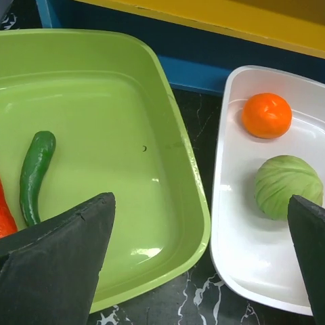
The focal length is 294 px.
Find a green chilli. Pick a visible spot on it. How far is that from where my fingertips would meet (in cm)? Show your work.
Where the fingertips would meet: pixel (200, 200), depth ≈ 14.9 cm
Green chilli: pixel (35, 172), depth ≈ 36.0 cm
Forward = object depth - fingertip depth = 36.0 - 14.9 = 21.1 cm
Right of the fingertips ≈ -20.8 cm
Down from the fingertips ≈ -0.8 cm
Distance = √(forward² + right² + down²) = √(21.1² + (-20.8)² + (-0.8)²) = 29.6 cm
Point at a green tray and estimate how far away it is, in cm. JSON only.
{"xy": [146, 81], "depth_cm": 44.8}
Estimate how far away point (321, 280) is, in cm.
10.7
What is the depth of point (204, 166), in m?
0.461
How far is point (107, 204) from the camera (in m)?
0.138
